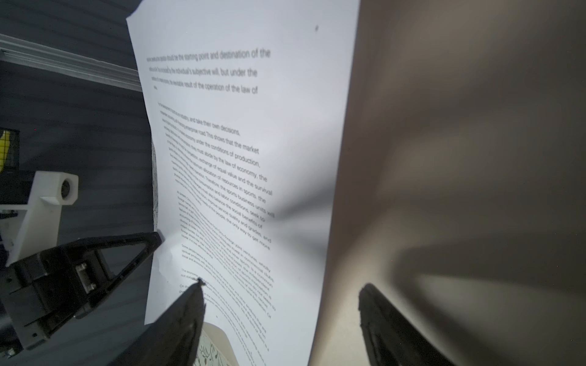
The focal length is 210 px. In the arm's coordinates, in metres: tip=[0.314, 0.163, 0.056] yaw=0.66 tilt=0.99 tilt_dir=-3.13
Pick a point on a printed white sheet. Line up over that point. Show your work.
Printed white sheet: at (247, 142)
Going straight down, the gripper lands at: (337, 272)
Gap right in the picture: about -0.013 m
Gap up in the picture: about 0.068 m
Picture right, in the arm's axes = (cos(yaw), sin(yaw)) = (cos(0.66), sin(0.66)) = (0.790, 0.613)
Picture up, in the arm's axes = (-sin(yaw), cos(yaw)) = (-0.613, 0.790)
Move = gap right * picture right + gap up * picture up = -0.013 * (0.790, 0.613) + 0.068 * (-0.613, 0.790) = (-0.052, 0.046) m
New position = tip + move = (0.314, 0.163) + (-0.052, 0.046) = (0.262, 0.209) m
Length of the move = sqrt((-0.052)^2 + 0.046^2) = 0.069 m
Lined up to begin with (within 0.02 m)? 0.069 >= 0.02, so no
